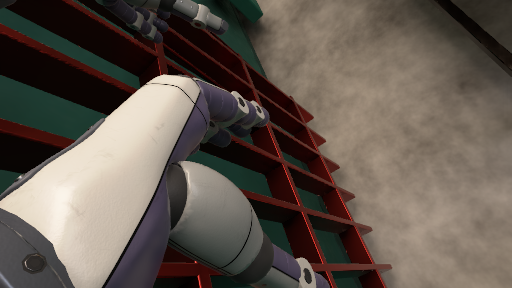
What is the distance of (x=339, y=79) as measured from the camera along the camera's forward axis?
1392mm

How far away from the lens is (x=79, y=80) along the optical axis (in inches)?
15.95

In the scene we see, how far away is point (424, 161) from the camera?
3.563 ft

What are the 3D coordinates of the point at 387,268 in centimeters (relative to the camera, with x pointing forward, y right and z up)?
(95.6, 40.5, -38.4)

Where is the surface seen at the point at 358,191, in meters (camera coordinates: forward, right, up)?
(1.193, 0.394, -0.183)

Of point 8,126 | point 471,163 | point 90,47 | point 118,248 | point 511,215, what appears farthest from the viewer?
point 471,163

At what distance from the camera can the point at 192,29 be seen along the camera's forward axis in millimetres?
833

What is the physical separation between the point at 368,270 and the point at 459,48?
866mm

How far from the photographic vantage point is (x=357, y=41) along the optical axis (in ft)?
4.575

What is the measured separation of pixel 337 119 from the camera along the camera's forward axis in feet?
4.392

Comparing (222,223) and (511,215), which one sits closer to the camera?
(222,223)

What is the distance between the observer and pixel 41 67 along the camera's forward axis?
0.375 meters

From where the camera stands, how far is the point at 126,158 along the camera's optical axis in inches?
3.36

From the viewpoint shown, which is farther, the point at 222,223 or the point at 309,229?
the point at 309,229

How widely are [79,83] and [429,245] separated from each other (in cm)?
107.3

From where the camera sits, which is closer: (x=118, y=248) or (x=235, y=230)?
(x=118, y=248)

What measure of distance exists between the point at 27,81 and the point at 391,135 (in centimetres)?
112.9

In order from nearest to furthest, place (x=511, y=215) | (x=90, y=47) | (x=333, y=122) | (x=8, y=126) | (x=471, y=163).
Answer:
(x=8, y=126)
(x=90, y=47)
(x=511, y=215)
(x=471, y=163)
(x=333, y=122)

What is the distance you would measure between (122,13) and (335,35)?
1314mm

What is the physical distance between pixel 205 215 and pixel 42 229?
0.044m

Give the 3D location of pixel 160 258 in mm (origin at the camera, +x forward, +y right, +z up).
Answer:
(87, -27, -32)

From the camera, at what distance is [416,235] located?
1034 millimetres

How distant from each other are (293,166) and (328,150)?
0.559 m
